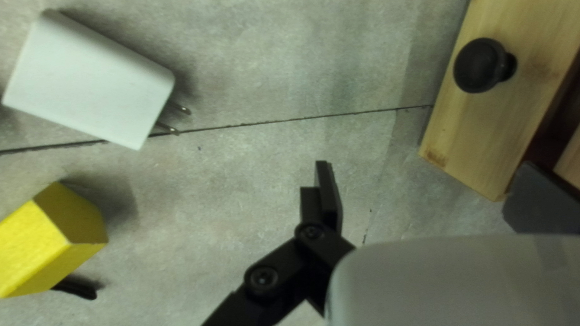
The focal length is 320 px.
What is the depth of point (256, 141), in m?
0.203
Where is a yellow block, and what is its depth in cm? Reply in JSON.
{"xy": [36, 241], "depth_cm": 14.2}
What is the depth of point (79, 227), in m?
0.156
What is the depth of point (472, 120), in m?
0.214
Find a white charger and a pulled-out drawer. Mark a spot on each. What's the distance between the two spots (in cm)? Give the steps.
White charger: pixel (90, 78), depth ≈ 13.0 cm
Pulled-out drawer: pixel (465, 130), depth ≈ 21.9 cm
Gap in the image plane ≈ 20.0 cm
Depth gap = 21.9 - 13.0 = 8.9 cm
Total distance = √(gap in the image plane² + depth gap²) = √(20.0² + 8.9²) = 21.9 cm
